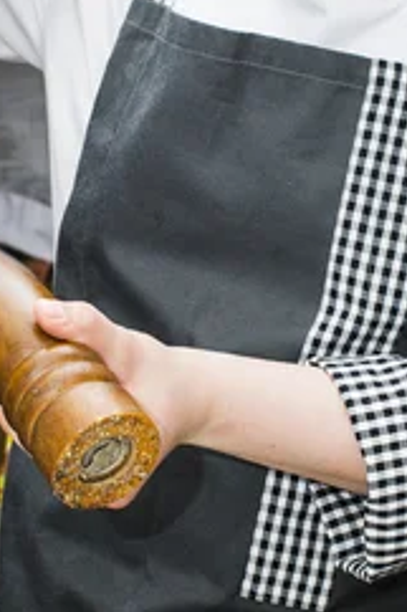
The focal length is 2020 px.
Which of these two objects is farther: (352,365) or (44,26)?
(44,26)

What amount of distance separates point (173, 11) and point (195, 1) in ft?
0.07

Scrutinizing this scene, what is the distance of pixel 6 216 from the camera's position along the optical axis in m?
5.20

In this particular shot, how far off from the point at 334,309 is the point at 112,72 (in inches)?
9.7

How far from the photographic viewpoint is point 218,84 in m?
1.44

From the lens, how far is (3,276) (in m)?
1.01

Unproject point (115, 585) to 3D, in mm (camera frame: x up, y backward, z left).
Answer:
(-197, -1424, 62)

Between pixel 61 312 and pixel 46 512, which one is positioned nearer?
pixel 61 312

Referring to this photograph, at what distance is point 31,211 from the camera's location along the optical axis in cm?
521

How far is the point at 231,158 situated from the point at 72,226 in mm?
128

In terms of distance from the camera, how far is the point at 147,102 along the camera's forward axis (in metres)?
1.45

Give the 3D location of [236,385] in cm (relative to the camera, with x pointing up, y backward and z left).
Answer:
(-5, -122, -2)

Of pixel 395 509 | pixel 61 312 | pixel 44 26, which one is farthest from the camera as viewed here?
pixel 44 26

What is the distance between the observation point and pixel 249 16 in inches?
57.6

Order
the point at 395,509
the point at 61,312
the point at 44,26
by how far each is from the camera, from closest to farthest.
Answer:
the point at 61,312 → the point at 395,509 → the point at 44,26

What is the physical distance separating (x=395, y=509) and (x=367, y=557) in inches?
1.8

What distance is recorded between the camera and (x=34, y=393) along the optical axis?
95 cm

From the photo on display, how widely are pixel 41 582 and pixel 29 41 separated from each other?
44 cm

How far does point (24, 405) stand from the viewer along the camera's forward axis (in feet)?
3.13

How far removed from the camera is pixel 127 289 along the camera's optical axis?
4.71ft

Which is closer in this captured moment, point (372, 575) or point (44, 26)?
point (372, 575)

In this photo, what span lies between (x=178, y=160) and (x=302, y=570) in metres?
0.30

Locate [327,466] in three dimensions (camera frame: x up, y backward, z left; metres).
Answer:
(-0.10, -1.27, -0.08)
